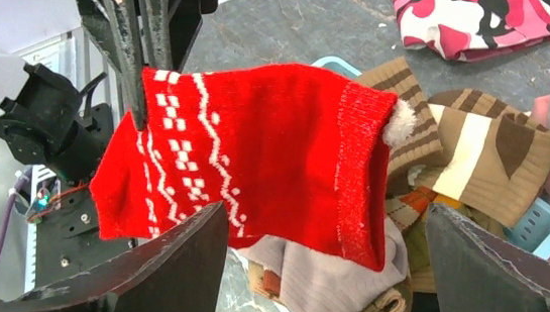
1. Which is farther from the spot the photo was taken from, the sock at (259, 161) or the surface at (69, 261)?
surface at (69, 261)
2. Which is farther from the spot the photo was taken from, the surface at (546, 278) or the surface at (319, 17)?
surface at (319, 17)
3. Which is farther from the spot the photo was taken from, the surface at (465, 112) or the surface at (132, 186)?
surface at (465, 112)
